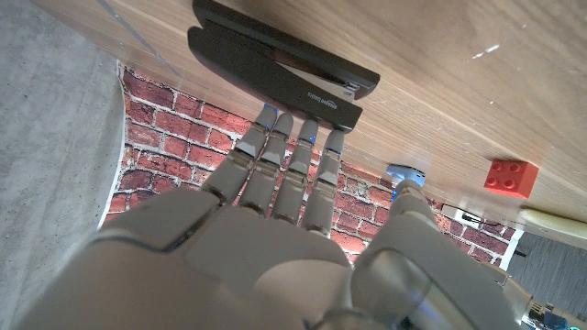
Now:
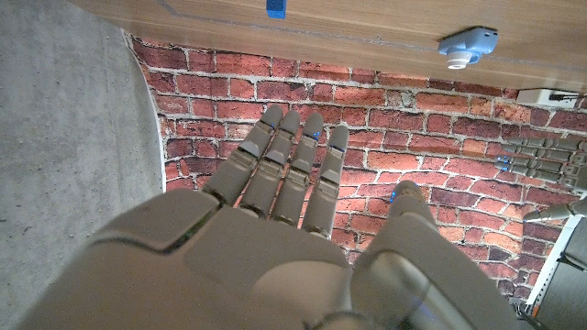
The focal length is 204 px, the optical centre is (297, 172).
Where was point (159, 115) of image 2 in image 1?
[126, 144]
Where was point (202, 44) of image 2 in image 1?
[193, 93]
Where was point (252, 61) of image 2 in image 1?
[237, 121]
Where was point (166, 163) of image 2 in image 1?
[115, 194]
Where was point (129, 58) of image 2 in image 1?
[115, 85]
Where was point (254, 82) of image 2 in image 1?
[234, 139]
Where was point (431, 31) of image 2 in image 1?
[381, 158]
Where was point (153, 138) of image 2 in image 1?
[109, 162]
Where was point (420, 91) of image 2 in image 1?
[373, 185]
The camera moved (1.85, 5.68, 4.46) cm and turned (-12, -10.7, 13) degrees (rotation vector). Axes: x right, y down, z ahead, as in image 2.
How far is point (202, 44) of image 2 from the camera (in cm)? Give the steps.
Same point in image 1: (193, 93)
Lens distortion: small, but non-square pixels can throw off triangulation
Estimated depth ≈ 62.2 cm
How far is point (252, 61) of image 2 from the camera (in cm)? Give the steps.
Same point in image 1: (237, 121)
Lens distortion: small, but non-square pixels can throw off triangulation
Estimated depth ≈ 69.0 cm
